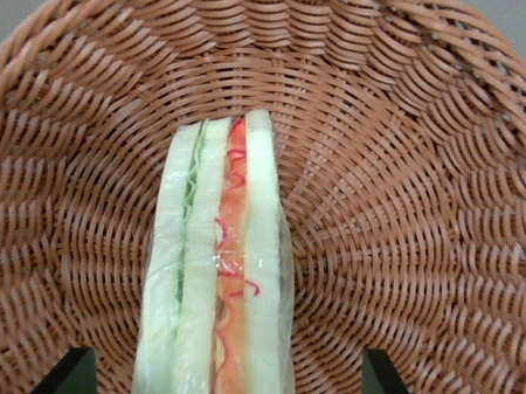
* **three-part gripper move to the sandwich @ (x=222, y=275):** left 3 millimeters, up 29 millimeters and forward 4 millimeters
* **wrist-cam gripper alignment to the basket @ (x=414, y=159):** right 87 millimeters and up 66 millimeters
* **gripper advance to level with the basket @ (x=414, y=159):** 76 millimeters
